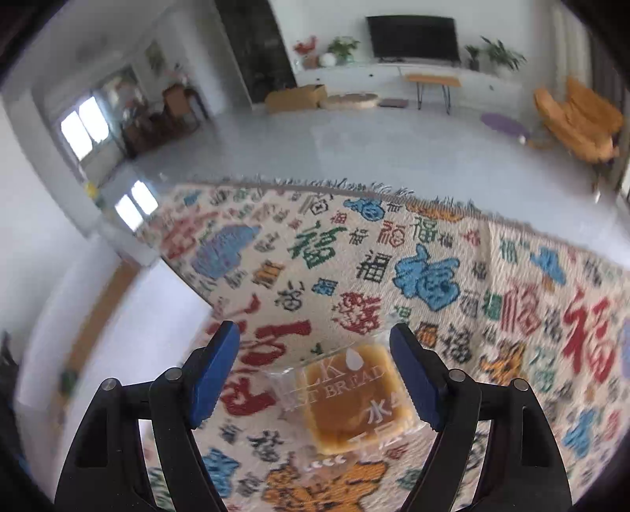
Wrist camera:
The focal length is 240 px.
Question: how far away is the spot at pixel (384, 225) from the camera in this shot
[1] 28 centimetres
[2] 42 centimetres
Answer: [1]

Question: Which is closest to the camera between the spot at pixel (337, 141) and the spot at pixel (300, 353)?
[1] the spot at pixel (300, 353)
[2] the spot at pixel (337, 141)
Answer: [1]

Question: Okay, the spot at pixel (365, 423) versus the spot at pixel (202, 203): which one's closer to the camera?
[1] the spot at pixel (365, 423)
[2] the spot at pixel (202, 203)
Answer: [1]

